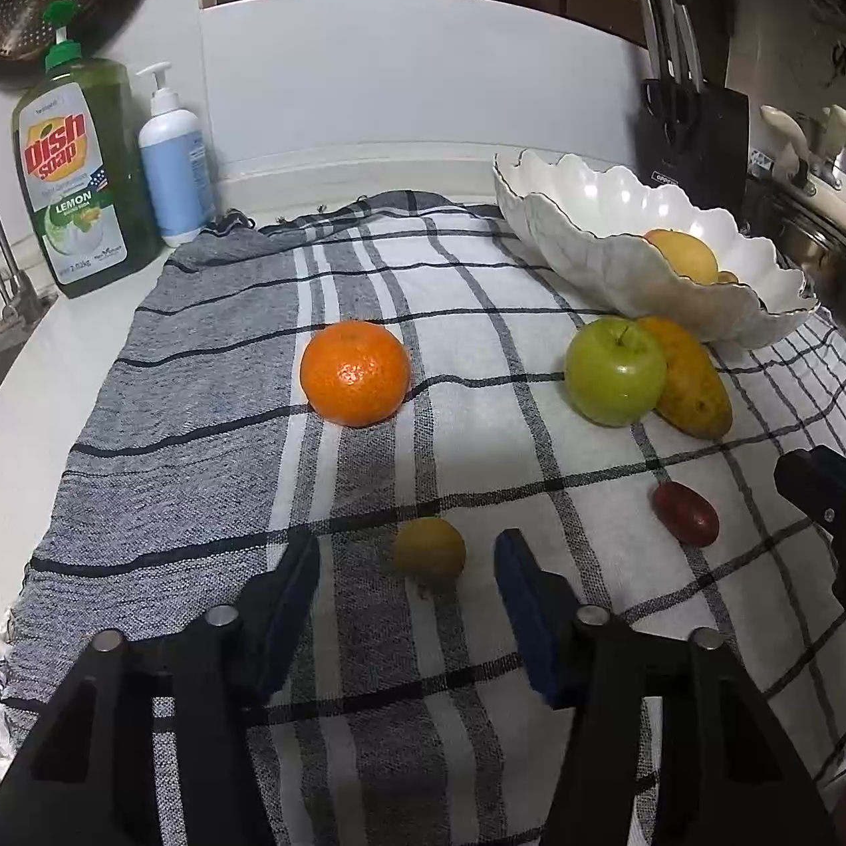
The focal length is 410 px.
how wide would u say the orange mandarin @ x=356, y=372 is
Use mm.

45 mm

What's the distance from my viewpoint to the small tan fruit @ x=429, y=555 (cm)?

11.8 cm

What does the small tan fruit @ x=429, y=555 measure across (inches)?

0.9 in

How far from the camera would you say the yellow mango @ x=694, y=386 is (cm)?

15.9 cm

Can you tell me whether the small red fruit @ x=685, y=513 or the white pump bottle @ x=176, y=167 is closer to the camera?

the small red fruit

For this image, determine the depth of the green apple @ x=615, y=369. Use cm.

15.2 cm

